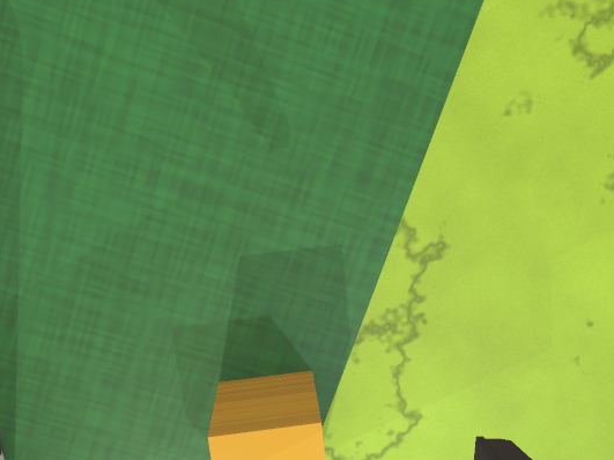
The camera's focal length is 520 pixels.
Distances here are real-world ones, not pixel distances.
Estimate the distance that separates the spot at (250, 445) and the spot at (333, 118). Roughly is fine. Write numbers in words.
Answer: eleven centimetres
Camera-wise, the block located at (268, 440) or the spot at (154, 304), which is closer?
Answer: the block located at (268, 440)
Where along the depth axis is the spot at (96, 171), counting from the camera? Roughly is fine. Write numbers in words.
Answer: eighteen centimetres
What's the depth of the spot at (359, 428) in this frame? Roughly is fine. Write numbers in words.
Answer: twenty-one centimetres
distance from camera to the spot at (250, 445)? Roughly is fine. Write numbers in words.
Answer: seventeen centimetres
